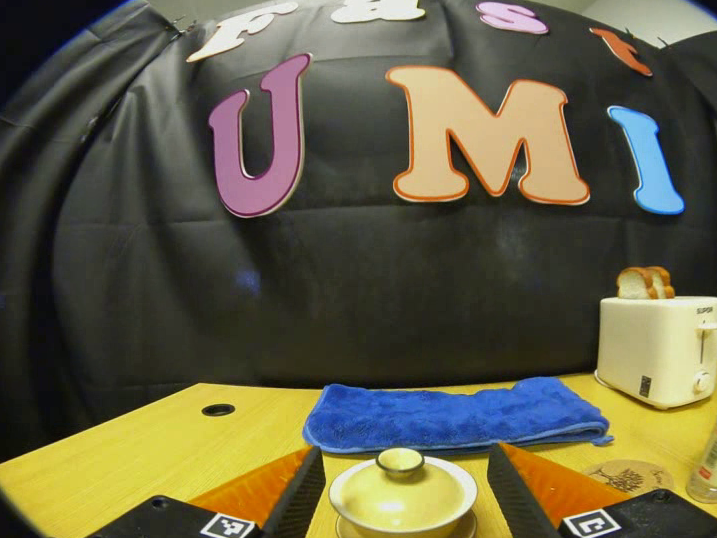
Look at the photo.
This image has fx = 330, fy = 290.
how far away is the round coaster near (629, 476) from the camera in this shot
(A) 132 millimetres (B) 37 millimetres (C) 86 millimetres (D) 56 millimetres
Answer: A
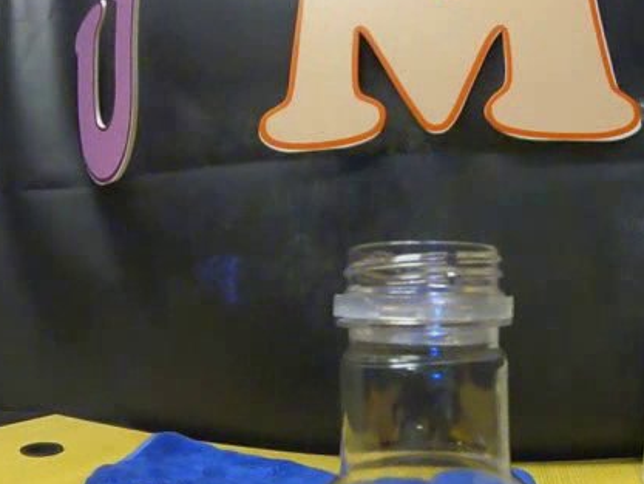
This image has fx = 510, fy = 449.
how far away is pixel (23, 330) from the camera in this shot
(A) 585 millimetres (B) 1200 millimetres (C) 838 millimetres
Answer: A
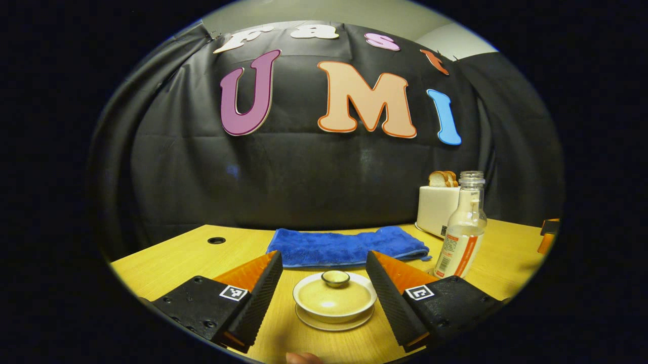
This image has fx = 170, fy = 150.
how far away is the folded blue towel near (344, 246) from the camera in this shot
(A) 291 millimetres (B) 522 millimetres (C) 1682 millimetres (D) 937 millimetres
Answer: A
